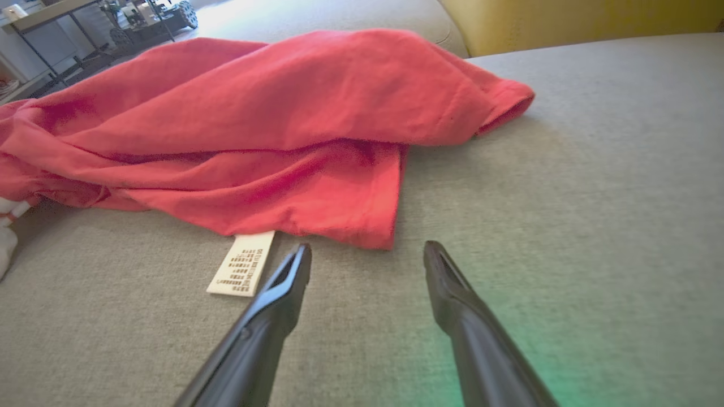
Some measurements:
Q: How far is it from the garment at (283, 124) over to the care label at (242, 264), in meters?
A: roughly 0.087 m
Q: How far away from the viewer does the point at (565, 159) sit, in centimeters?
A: roughly 17.8 cm
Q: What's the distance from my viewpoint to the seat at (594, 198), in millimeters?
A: roughly 156 mm
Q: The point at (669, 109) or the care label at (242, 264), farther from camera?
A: the point at (669, 109)
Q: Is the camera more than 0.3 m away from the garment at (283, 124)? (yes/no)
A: no
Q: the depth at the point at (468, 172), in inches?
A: roughly 7.2 in
